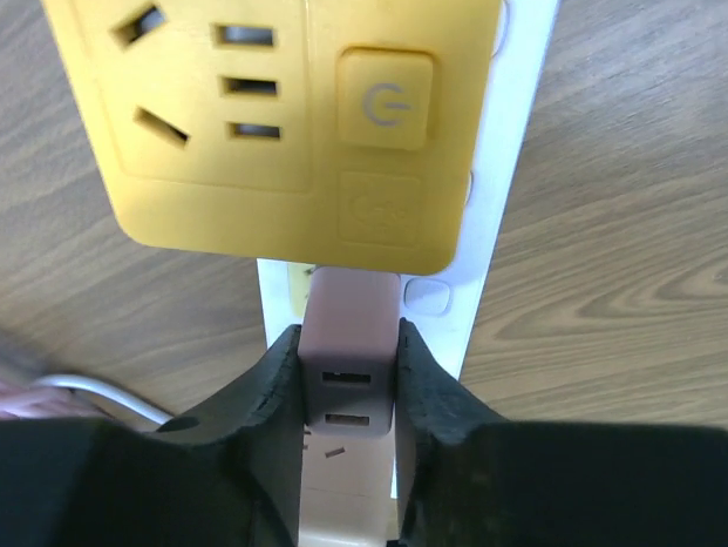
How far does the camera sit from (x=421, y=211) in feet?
0.283

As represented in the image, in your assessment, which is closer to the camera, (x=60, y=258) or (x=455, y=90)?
(x=455, y=90)

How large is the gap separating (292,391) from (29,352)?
0.752 ft

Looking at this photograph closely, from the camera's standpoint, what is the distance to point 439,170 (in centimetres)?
8.0

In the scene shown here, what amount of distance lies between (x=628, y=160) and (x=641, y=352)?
0.309 feet

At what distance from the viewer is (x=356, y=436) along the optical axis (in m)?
0.131

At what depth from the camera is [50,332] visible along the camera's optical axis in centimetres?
24.2

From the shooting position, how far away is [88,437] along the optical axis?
0.117 ft

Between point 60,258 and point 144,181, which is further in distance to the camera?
point 60,258

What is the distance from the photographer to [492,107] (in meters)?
0.114

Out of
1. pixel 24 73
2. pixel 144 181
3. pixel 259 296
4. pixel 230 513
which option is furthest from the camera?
pixel 259 296

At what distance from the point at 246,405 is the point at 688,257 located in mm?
169

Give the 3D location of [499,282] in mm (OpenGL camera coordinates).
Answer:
(55, -4, -188)

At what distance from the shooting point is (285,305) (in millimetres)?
163

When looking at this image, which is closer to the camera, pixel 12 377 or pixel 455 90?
pixel 455 90

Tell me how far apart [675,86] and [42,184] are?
229mm

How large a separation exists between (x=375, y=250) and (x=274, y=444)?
41 millimetres

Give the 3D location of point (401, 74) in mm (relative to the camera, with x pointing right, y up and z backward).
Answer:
(6, 30, -70)

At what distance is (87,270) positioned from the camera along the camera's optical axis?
21.1 centimetres

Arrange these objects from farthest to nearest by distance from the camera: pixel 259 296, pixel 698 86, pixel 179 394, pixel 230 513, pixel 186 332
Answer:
pixel 179 394
pixel 186 332
pixel 259 296
pixel 698 86
pixel 230 513

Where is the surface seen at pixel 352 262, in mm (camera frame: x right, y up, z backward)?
(-2, 2, -96)

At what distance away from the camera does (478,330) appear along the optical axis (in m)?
0.204

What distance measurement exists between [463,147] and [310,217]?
3.1 cm
